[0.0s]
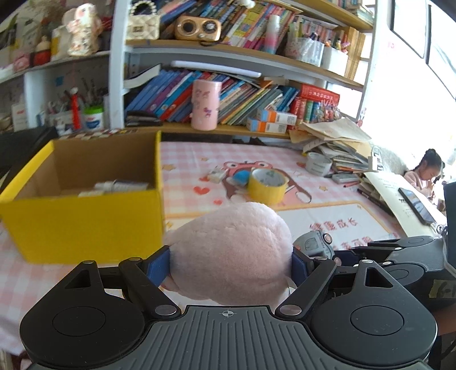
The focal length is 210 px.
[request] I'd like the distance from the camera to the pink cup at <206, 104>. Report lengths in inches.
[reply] 24.1 inches
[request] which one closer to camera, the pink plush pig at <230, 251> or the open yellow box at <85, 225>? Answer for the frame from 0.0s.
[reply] the pink plush pig
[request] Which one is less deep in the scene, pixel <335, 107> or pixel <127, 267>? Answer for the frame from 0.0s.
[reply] pixel <127, 267>
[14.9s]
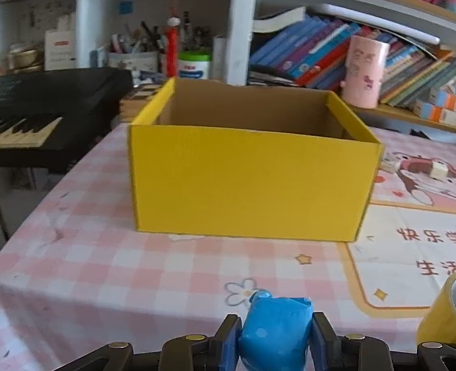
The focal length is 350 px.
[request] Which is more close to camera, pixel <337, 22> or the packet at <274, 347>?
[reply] the packet at <274, 347>
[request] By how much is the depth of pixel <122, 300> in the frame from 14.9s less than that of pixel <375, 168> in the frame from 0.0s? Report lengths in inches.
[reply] 12.2 inches
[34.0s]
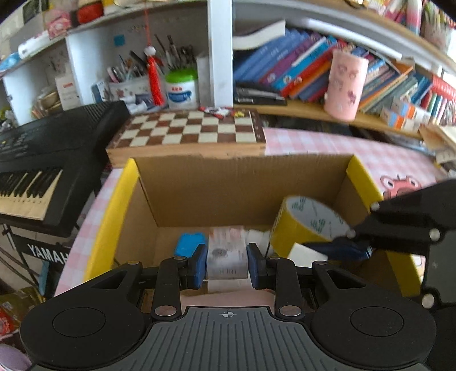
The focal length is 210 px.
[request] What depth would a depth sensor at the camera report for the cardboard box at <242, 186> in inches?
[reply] 8.7 inches
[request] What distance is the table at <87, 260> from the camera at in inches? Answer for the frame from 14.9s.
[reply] 12.5 inches
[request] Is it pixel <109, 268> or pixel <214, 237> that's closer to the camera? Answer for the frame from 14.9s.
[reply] pixel <109, 268>
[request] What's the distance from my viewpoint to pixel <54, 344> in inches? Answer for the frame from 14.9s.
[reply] 12.2 inches
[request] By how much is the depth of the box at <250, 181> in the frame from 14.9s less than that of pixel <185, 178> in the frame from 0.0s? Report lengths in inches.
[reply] 5.5 inches
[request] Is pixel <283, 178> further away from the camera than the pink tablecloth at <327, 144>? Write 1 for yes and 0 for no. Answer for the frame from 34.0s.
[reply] 0
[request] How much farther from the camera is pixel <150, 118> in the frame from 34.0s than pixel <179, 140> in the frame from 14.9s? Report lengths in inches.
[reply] 3.7 inches
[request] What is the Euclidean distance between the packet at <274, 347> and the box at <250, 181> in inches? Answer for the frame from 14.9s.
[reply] 8.8 inches
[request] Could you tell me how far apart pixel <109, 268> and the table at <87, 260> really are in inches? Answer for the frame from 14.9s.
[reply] 1.1 inches
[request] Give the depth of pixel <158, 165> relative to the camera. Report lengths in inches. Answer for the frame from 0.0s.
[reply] 10.1 inches
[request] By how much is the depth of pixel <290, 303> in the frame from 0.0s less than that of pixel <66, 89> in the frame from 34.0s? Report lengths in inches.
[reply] 15.6 inches
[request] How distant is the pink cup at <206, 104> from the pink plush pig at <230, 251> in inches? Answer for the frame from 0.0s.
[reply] 23.3 inches
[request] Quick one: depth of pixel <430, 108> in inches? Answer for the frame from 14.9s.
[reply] 29.8 inches
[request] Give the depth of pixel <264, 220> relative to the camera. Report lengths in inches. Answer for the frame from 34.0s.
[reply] 10.3 inches
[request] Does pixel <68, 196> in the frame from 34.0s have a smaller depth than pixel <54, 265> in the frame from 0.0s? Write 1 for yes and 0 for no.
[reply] 0
